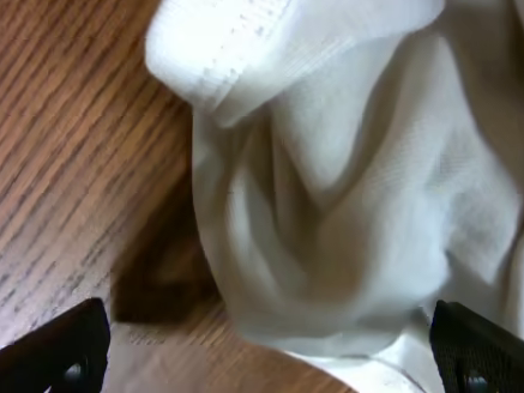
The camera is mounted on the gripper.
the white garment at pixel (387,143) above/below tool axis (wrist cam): up: 4.3 cm
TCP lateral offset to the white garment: right: 2.3 cm
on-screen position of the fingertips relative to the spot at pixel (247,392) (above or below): above
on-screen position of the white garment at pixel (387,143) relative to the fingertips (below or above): above
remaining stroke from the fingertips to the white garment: 0.8 cm
